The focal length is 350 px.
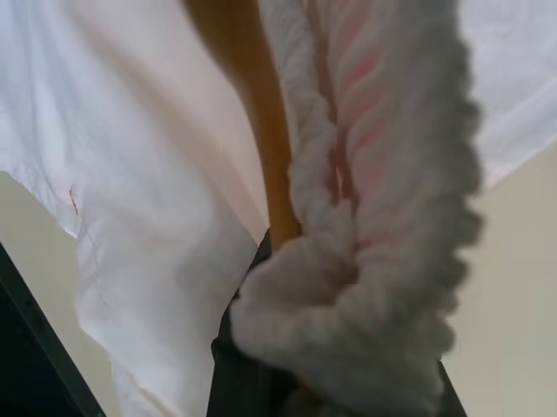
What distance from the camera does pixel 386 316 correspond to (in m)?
0.079

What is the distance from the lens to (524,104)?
128 mm

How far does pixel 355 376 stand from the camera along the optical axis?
0.073m

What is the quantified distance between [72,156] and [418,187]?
0.568 ft

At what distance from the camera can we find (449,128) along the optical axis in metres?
0.116

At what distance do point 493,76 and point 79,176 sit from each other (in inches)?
7.82

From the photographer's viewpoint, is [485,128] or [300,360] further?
[485,128]

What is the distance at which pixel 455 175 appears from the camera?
4.67 inches

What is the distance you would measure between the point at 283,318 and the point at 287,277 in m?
0.012

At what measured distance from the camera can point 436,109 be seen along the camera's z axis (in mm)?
111

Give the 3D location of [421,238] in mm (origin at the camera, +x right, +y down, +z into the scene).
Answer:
(42, 8, 100)

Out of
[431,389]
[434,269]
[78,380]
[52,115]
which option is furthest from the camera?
[78,380]

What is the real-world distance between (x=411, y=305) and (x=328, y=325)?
0.022 m

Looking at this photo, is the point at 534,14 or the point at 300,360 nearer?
the point at 300,360

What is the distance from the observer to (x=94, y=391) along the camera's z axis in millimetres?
298

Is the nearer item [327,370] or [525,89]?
[327,370]

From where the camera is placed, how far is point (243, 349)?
0.252 ft

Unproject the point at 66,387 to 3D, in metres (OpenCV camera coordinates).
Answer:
(-0.181, 0.152, 0.293)

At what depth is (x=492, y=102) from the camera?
13.2 cm

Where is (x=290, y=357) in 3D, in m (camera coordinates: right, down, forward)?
(0.003, 0.032, 0.074)

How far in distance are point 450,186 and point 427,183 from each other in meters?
0.015

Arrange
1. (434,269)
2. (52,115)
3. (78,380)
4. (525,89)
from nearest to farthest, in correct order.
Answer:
(434,269) → (525,89) → (52,115) → (78,380)
